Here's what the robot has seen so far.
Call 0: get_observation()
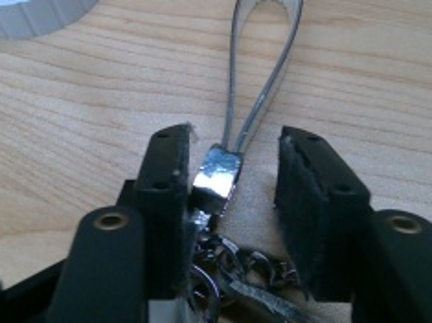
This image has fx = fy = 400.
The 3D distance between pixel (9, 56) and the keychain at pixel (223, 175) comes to 9.6 centimeters.
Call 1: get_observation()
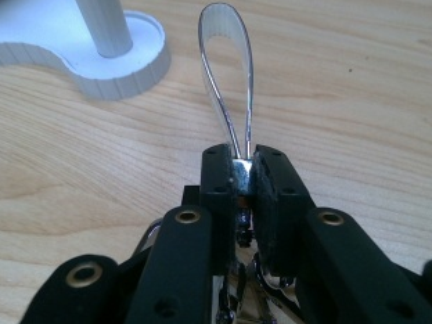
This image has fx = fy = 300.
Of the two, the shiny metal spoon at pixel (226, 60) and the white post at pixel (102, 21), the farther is the shiny metal spoon.
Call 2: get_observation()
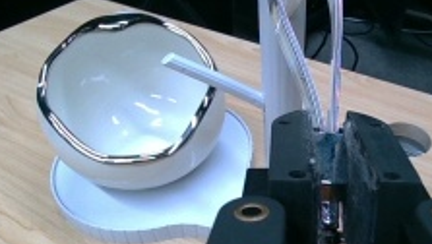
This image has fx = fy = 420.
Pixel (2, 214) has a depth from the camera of 36.5 centimeters.
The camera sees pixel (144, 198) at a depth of 33.8 centimeters.
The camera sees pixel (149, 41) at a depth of 34.2 centimeters.
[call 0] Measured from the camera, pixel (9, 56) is 13.6 centimeters away.
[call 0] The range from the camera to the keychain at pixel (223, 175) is 9.0 centimeters.
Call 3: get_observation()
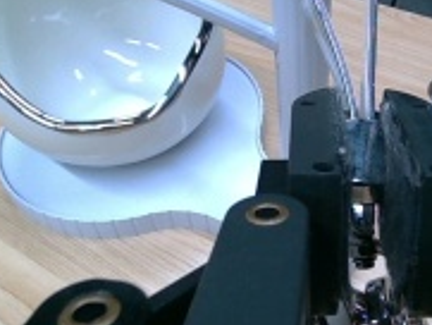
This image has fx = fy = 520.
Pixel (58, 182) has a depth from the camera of 32.4 centimeters.
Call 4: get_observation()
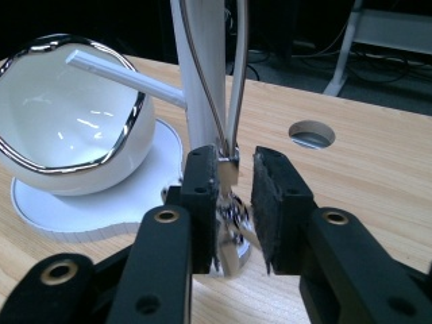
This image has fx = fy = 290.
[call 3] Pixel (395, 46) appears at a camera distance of 39.0 centimeters.
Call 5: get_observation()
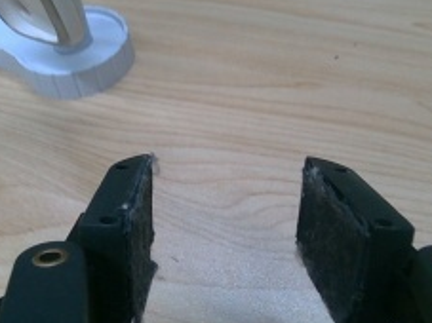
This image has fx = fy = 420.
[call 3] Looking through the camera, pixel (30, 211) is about 31.6 centimeters away.
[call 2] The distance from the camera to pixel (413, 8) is 189.0 centimeters.
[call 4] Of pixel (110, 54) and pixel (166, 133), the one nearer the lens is pixel (110, 54).
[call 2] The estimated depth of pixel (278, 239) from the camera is 6.5 centimeters.
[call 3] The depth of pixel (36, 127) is 27.4 centimeters.
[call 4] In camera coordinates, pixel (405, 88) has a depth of 155.4 centimeters.
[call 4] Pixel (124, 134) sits 21.5 centimeters from the camera.
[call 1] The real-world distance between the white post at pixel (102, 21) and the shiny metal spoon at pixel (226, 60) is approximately 7.0 centimeters.
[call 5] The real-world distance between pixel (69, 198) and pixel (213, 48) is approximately 11.2 centimeters.
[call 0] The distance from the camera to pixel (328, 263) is 7.3 centimeters.
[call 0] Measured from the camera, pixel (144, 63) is 13.4 centimeters away.
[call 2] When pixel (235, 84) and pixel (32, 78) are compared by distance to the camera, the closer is pixel (235, 84).
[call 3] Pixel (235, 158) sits 31.6 centimeters from the camera.
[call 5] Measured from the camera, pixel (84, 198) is 16.4 centimeters away.
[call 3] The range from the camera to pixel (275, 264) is 6.4 centimeters.
